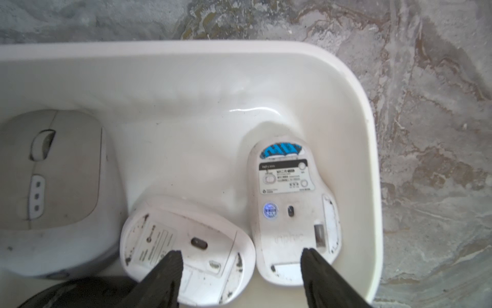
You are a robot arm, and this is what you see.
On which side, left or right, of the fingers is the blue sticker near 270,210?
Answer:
Looks like right.
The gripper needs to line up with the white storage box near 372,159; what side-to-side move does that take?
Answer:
It comes to 76 mm right.
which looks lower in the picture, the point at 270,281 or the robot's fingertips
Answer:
In the picture, the point at 270,281 appears lower than the robot's fingertips.
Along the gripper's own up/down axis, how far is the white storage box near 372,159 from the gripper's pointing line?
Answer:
Should be 42 mm up.
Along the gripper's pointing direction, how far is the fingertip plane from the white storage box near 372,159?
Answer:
Something like 26 mm.
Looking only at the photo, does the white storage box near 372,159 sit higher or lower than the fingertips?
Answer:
In the photo, the white storage box near 372,159 appears higher than the fingertips.
